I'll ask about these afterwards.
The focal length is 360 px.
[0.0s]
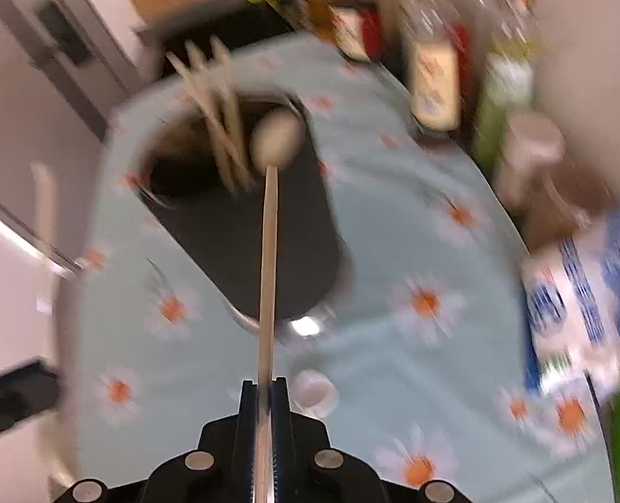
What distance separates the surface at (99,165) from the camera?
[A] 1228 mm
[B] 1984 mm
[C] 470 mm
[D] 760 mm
A
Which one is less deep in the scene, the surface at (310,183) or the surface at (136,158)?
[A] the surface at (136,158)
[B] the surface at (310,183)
B
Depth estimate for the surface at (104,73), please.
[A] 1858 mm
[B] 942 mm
B
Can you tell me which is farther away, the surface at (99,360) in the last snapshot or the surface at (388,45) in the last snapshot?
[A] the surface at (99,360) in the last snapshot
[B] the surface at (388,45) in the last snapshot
B
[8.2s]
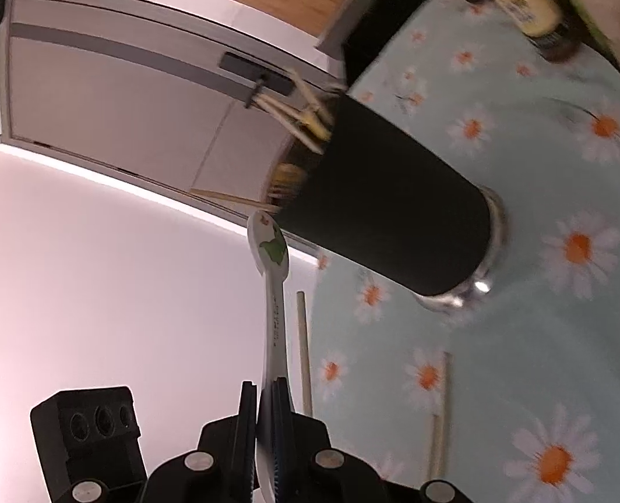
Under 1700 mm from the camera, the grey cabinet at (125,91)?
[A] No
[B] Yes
B
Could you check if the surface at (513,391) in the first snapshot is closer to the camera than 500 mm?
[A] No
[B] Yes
B
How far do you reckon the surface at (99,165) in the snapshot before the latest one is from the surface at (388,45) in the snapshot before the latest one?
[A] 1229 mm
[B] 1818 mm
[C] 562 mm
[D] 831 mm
A
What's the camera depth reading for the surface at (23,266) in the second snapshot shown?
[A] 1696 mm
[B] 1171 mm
B
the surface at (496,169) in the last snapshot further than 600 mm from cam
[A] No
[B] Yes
A
